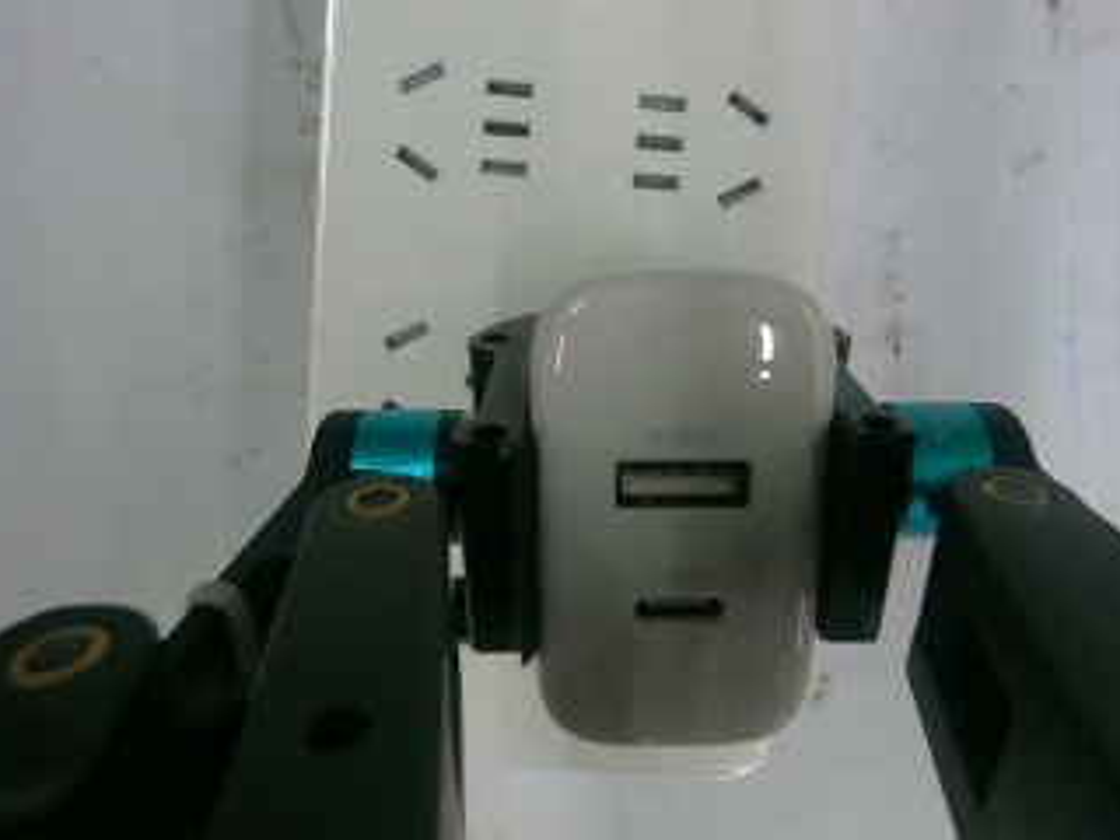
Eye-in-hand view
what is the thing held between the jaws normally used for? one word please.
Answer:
charging
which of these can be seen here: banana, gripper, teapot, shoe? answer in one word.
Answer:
gripper
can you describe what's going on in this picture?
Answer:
a black gripper with teal parts is holding a pale, rounded block with two usb ports on its face. behind it is a white power strip with several slots, lying on a scuffed light surface.
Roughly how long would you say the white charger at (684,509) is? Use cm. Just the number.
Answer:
5.9
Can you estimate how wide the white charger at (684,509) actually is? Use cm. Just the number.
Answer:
3.3
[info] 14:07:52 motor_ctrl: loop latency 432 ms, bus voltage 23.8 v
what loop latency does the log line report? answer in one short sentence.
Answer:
the loop latency is 432 ms.
